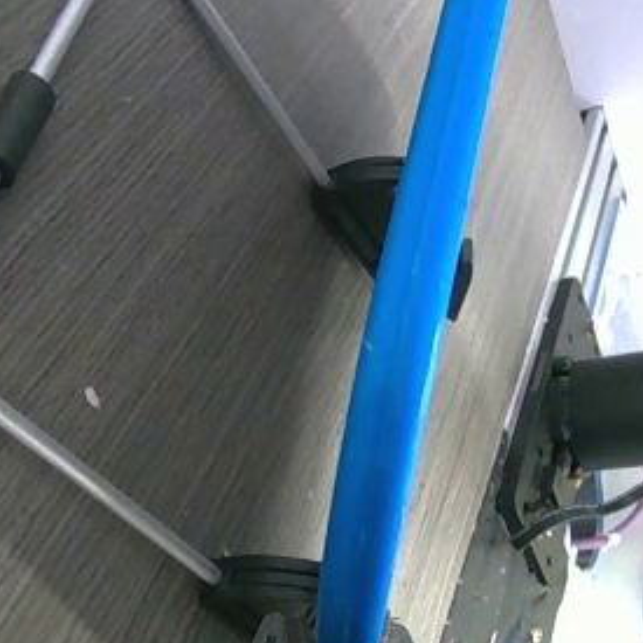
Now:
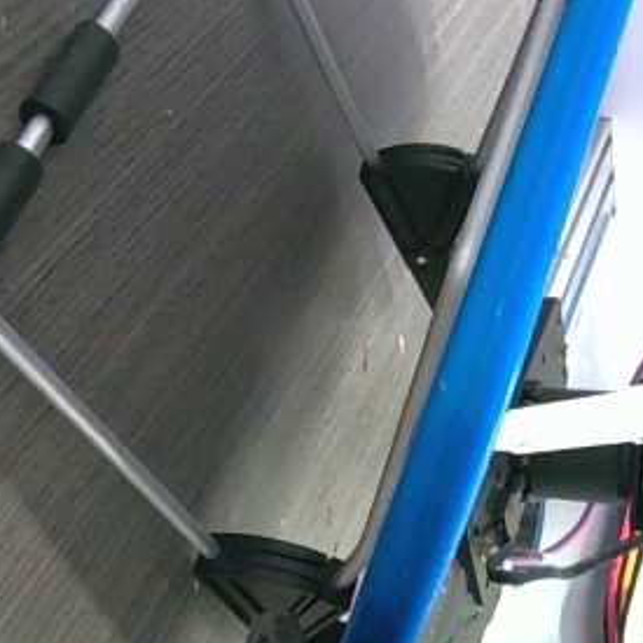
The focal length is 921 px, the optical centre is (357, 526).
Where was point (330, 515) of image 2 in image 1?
hidden
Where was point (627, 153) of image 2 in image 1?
[621, 130]
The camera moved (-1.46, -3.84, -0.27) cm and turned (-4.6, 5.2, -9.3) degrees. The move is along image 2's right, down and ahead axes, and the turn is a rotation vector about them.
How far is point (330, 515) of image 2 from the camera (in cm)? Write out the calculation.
In image 1: hidden, so can't triangulate
Depth by eye ≈ 33.7 cm
